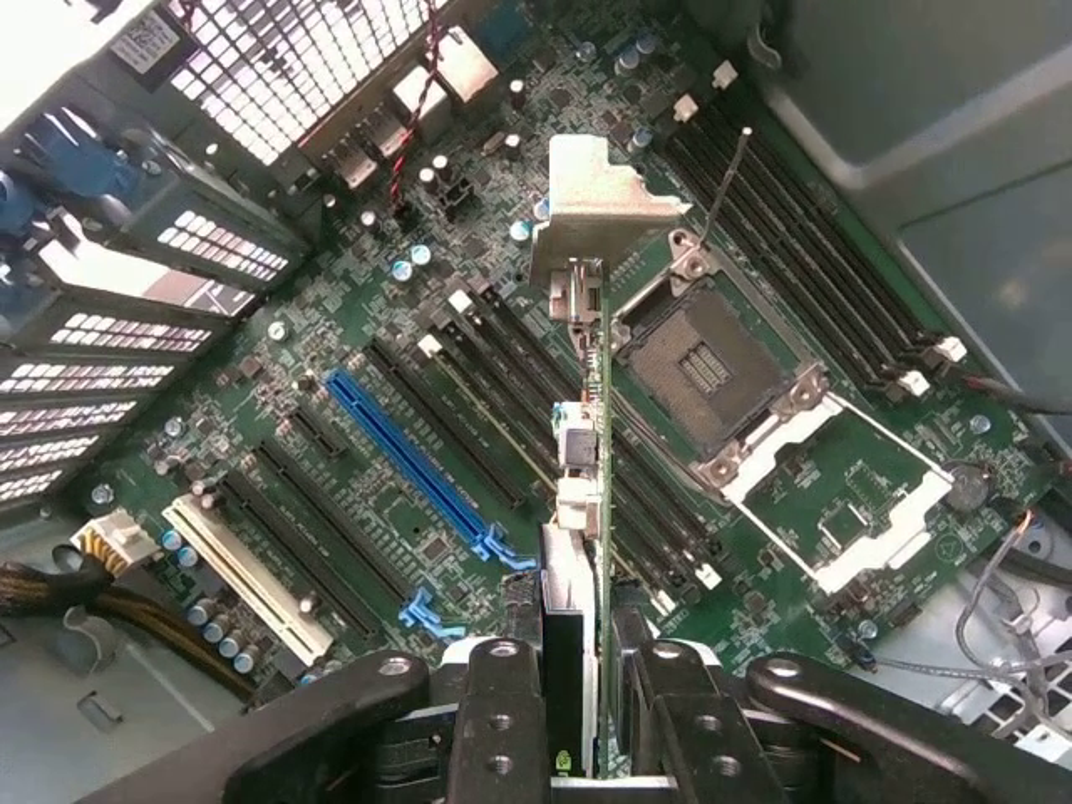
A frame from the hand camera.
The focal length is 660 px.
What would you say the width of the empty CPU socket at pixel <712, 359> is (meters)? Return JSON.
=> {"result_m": 0.06}
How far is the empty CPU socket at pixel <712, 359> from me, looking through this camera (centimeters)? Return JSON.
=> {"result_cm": 28}
